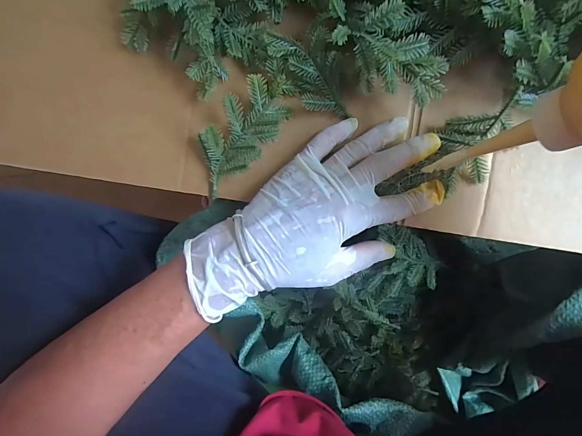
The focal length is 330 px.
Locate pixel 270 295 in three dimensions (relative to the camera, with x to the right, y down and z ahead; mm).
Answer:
(-26, 102, 438)

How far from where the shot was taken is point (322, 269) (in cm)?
23.4

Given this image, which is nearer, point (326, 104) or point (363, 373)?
point (326, 104)

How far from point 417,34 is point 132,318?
272mm

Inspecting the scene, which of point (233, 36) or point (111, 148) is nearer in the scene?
point (233, 36)

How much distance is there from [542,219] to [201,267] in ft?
0.857

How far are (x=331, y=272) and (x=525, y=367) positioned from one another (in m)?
0.336

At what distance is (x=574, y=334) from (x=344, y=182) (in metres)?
0.287

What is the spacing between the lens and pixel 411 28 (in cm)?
22.9

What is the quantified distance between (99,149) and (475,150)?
0.311 meters

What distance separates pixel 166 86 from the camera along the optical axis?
0.964 ft

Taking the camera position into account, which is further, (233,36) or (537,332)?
(537,332)

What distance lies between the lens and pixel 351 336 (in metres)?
0.464

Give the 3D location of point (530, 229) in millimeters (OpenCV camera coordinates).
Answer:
(190, 9, 255)

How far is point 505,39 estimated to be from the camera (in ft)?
0.655

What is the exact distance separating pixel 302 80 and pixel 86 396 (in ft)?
0.881

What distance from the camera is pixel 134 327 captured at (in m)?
0.225

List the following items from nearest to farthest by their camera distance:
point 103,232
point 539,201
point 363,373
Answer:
1. point 539,201
2. point 103,232
3. point 363,373

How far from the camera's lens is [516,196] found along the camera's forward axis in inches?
10.12

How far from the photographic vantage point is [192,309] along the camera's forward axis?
0.223 m

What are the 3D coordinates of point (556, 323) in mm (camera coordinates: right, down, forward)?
(261, 103, 315)

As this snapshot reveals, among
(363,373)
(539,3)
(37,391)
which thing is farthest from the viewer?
(363,373)

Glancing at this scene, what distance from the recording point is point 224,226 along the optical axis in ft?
0.790
